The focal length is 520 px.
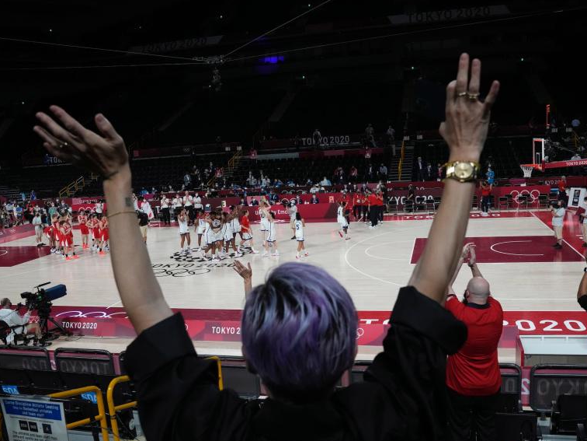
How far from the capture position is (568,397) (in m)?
5.36

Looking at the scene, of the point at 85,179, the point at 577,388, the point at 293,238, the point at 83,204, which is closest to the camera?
the point at 577,388

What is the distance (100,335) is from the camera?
11485 mm

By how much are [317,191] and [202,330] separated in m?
22.0

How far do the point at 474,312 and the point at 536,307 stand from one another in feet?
25.4

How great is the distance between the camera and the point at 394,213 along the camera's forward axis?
97.3ft

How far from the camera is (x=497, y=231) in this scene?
21123 mm

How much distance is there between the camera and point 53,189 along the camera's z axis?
139 feet

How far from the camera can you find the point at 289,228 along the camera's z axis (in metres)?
26.2

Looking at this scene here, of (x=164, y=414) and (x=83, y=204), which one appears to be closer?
(x=164, y=414)

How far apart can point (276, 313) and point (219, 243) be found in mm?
17593

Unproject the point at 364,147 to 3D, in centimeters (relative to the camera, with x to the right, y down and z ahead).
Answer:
(520, -533, 3788)

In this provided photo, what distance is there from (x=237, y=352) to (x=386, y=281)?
19.1 ft

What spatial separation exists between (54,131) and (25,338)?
11171 millimetres

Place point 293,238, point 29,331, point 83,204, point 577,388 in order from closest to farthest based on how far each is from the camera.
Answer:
point 577,388 < point 29,331 < point 293,238 < point 83,204

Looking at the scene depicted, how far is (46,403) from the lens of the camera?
4094mm

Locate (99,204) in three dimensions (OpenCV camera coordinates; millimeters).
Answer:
(-12261, -1027, 33288)

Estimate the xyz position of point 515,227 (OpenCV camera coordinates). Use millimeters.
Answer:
(9489, 299, 21875)

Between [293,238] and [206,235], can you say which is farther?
[293,238]

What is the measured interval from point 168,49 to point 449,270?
155 ft

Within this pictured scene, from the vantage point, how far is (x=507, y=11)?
34.4m

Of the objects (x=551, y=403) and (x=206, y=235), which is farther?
(x=206, y=235)

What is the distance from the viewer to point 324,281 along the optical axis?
1.32 metres
